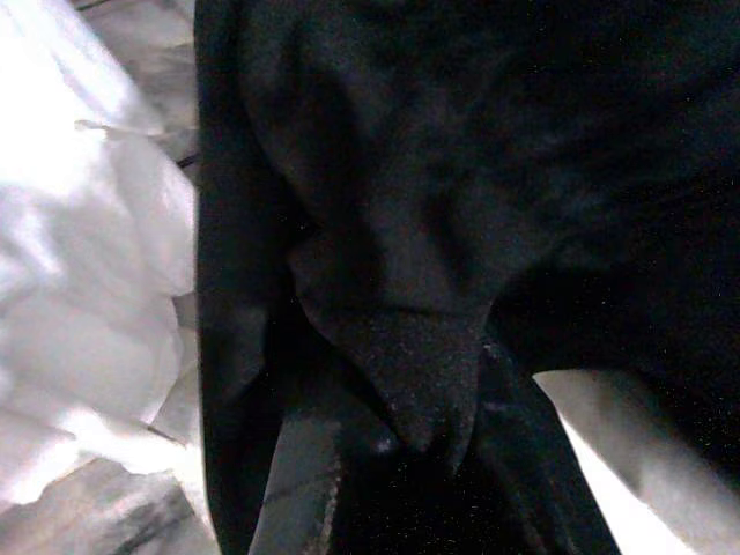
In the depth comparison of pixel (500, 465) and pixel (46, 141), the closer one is pixel (500, 465).
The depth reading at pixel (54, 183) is 0.47 metres.
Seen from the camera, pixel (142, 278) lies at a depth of 0.64 metres.
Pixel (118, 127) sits 0.52 metres from the camera.
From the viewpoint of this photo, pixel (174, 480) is 0.72 metres away.
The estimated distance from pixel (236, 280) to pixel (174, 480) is 0.76 metres.
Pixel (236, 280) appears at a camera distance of 0.09 metres.
